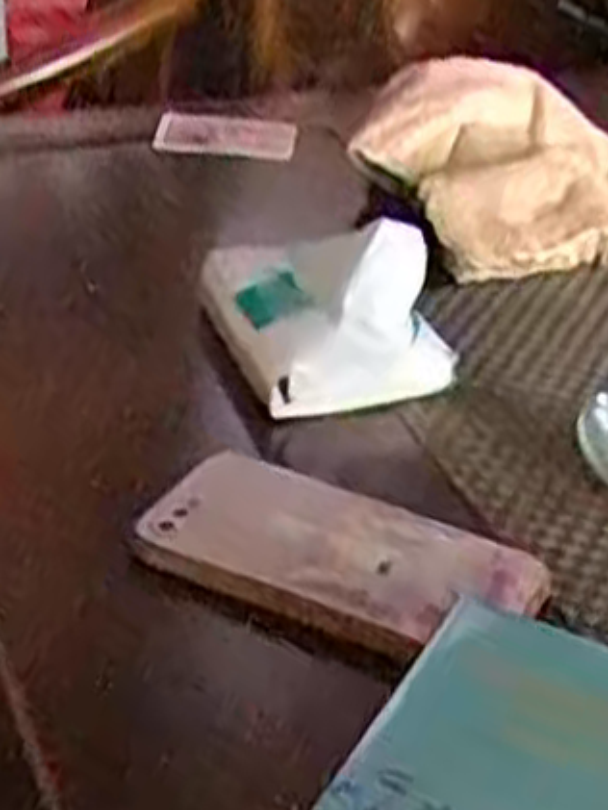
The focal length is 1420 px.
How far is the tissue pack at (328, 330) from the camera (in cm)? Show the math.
Edges: (199, 295), (428, 254)
Actual size across the line of sight ~ 10.9 cm
Size in pixels = sqrt((428 - 199)**2 + (295 - 254)**2) = 233 px
Depth = focal length * actual size / size in pixels = 1420 * 10.9 / 233 = 66.4 cm
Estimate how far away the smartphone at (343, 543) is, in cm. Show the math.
Edges: (168, 489), (531, 615)
Actual size across the line of sight ~ 14.7 cm
Size in pixels = sqrt((531 - 168)**2 + (615 - 489)**2) = 384 px
Depth = focal length * actual size / size in pixels = 1420 * 14.7 / 384 = 54.4 cm
